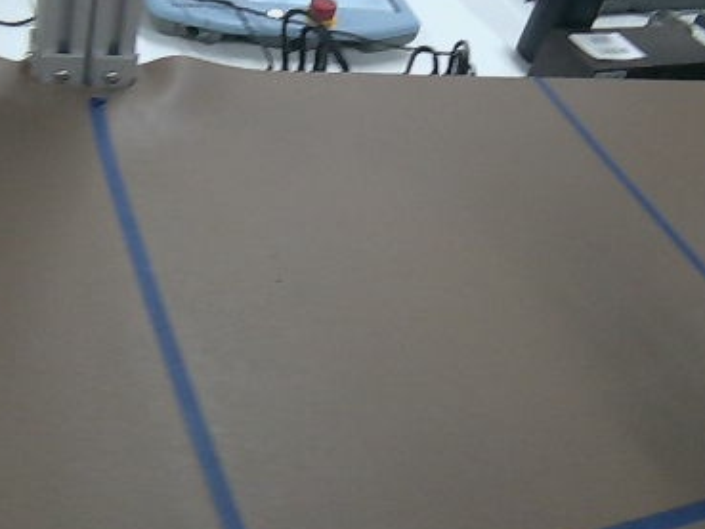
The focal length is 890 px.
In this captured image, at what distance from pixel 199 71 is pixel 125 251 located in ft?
0.65

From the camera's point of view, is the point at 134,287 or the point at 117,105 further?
the point at 117,105

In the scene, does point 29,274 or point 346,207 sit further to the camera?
point 346,207

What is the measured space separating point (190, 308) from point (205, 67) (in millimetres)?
236

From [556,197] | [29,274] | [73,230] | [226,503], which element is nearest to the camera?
[226,503]

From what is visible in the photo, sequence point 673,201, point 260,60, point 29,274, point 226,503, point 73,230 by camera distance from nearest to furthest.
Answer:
point 226,503 < point 29,274 < point 73,230 < point 673,201 < point 260,60

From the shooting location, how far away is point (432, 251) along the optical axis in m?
0.57

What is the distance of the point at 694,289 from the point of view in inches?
24.65

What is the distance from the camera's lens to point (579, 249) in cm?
62.2

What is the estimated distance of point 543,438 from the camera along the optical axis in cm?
48.8

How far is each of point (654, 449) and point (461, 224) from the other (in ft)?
0.61

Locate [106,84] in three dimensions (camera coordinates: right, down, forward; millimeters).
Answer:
(-165, -120, 585)

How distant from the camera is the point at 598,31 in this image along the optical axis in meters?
0.99

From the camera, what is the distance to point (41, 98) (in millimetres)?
564

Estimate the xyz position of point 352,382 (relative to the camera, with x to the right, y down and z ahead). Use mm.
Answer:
(0, 62, 476)

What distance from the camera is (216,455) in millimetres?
421

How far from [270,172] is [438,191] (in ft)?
0.40

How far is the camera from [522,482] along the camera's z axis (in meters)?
0.46

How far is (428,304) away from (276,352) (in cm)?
10.8

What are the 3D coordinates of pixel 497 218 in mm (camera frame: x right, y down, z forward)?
(101, -32, 618)

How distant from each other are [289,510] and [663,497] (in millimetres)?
207

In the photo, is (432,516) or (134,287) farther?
(134,287)

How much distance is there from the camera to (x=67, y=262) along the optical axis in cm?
47.6
